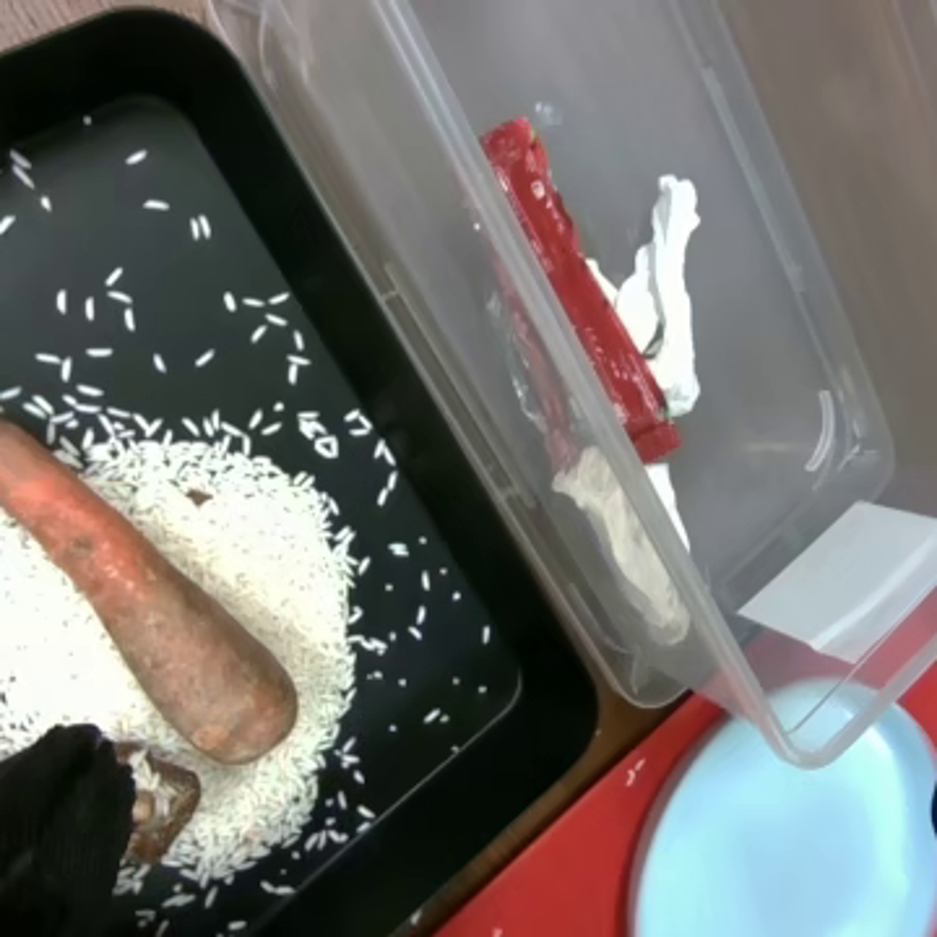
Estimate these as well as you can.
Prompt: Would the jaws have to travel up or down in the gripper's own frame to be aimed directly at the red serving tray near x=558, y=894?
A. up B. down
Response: B

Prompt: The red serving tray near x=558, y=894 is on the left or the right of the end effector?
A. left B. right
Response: B

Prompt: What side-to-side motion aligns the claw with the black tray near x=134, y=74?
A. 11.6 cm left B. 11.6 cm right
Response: A

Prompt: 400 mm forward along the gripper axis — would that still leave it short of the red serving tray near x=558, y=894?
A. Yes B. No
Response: B

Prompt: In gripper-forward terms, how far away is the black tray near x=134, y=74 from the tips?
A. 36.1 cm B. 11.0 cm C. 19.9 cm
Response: C

